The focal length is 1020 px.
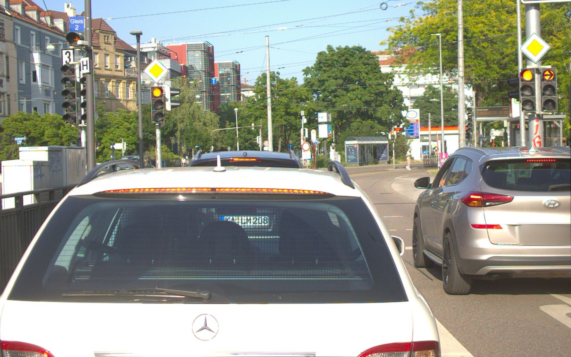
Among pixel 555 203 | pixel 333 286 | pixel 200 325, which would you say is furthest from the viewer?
pixel 555 203

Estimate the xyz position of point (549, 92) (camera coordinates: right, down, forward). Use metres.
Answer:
(19.43, -6.01, 74.59)

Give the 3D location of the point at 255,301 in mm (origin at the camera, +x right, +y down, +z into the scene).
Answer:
(-91, 411, 3334)

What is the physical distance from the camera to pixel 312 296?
3.37 metres

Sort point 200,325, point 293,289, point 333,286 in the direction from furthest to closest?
1. point 333,286
2. point 293,289
3. point 200,325

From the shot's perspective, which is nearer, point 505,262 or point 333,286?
point 333,286

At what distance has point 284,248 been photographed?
356cm

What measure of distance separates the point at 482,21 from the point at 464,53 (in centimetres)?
337

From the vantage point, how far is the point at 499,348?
325 inches

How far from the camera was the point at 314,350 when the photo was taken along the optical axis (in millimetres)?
3305

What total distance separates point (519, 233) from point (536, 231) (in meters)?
0.17

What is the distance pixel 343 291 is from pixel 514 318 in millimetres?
6915

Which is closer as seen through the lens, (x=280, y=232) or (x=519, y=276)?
(x=280, y=232)

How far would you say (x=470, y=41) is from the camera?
66.2 metres

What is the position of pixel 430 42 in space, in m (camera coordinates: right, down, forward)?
(10.06, -9.02, 69.68)

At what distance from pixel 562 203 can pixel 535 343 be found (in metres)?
2.26

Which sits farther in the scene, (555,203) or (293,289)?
(555,203)

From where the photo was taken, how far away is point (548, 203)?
1037 centimetres

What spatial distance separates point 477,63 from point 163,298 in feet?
219

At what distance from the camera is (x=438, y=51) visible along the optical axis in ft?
224

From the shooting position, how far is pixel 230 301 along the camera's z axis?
3.36 metres

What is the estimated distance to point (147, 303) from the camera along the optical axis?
336cm

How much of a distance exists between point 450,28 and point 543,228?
58.3 meters
